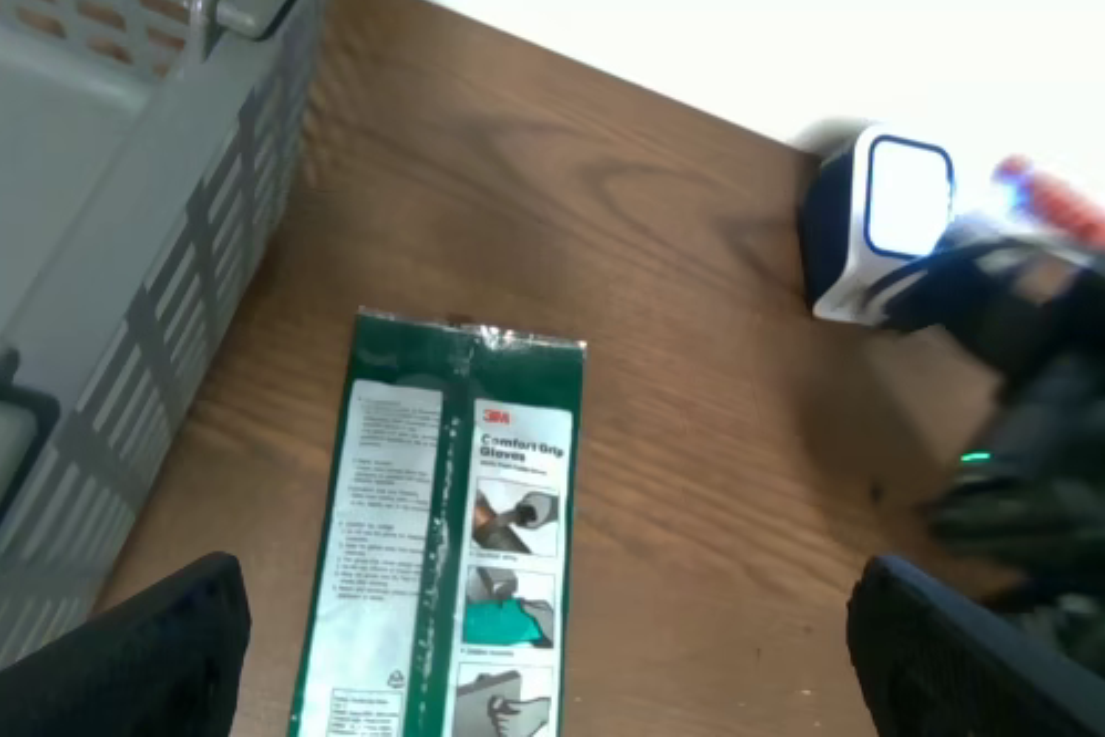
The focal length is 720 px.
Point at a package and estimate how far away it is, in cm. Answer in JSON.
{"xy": [432, 651], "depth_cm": 37.8}
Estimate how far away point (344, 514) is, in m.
0.389
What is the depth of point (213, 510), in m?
0.373
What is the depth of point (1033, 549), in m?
0.276
